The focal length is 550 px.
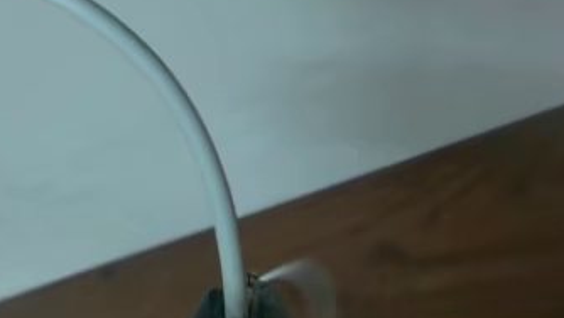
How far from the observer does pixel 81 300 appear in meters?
0.515

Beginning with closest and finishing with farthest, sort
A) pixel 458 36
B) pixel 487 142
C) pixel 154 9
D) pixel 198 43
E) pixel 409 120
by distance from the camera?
pixel 154 9 < pixel 198 43 < pixel 458 36 < pixel 409 120 < pixel 487 142

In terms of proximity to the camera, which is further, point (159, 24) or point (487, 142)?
point (487, 142)

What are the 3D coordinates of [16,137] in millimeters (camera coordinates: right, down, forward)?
(-188, -15, 369)

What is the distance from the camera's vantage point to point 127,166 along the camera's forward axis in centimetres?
42.1

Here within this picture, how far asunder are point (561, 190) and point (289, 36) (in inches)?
9.94

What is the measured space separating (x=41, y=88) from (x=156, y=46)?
0.081 m

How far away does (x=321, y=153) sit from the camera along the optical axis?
46.5 cm

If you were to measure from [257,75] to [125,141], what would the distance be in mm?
110

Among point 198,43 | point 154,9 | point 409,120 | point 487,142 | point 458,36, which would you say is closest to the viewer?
point 154,9

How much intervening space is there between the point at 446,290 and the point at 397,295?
36mm

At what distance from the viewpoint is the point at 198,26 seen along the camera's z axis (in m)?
0.332

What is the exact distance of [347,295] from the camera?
0.451m

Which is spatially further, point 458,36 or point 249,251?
point 249,251

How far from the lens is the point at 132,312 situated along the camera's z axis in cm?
49.6

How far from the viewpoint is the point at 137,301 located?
1.638 feet

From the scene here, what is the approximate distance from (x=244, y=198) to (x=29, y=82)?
22.2cm

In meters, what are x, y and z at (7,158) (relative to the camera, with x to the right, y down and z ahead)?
(-0.201, 0.000, 0.382)

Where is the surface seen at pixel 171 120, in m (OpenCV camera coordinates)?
(-0.081, -0.028, 0.393)

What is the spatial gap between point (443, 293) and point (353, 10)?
225 millimetres

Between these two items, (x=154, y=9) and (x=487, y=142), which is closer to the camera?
(x=154, y=9)

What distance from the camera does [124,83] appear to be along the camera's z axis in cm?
35.3

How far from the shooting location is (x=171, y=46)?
1.111 feet
